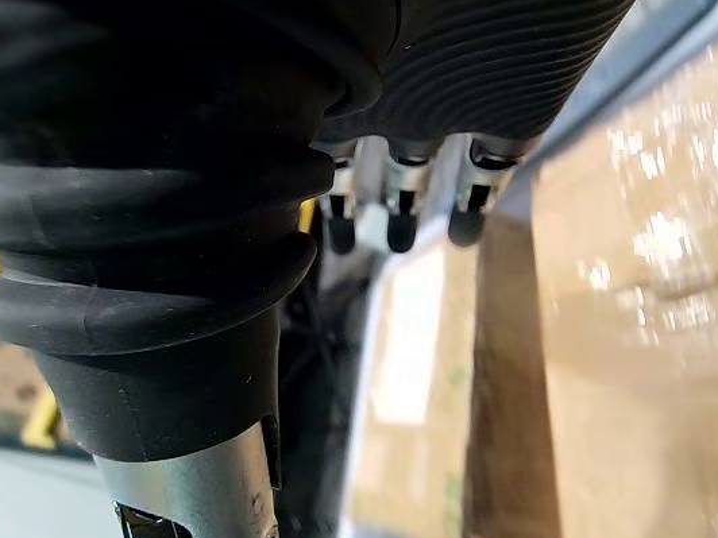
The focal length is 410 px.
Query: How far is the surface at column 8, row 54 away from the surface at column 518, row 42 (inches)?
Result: about 2.9 inches
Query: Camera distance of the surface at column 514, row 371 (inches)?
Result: about 8.0 inches
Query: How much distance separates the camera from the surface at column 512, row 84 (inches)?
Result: about 3.3 inches
